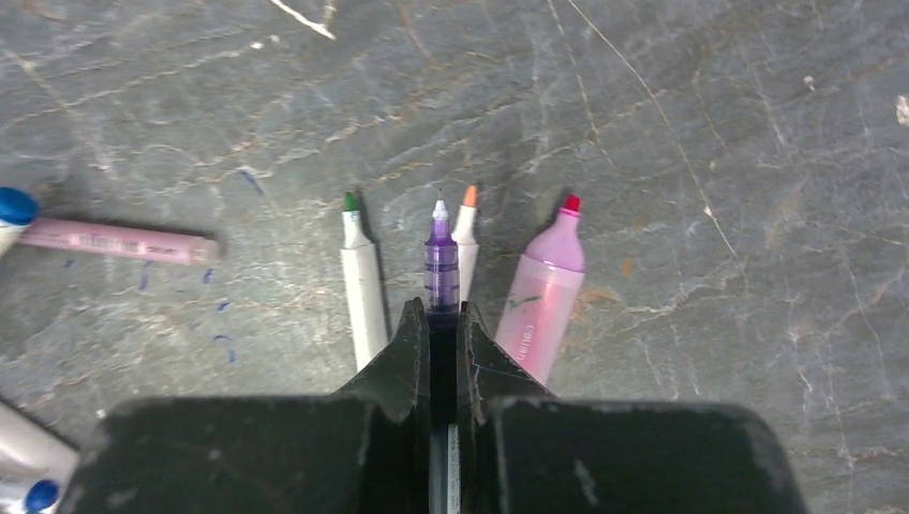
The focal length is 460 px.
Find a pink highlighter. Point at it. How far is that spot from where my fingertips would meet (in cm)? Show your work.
Where the fingertips would meet: pixel (447, 310), depth ~ 15.0 cm
Pink highlighter: pixel (550, 267), depth ~ 16.0 cm
Forward = object depth - fingertip depth = 16.0 - 15.0 = 1.0 cm
Right of the fingertips ~ 3.5 cm
Down from the fingertips ~ -1.4 cm
Total distance = sqrt(forward**2 + right**2 + down**2) = sqrt(1.0**2 + 3.5**2 + (-1.4)**2) = 3.9 cm
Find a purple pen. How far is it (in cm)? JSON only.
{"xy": [443, 289], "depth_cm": 12.3}
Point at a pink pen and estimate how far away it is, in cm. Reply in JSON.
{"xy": [149, 245], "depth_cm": 17.2}
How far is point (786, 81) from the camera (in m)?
0.157
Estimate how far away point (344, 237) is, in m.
0.177
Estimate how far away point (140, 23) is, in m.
0.167
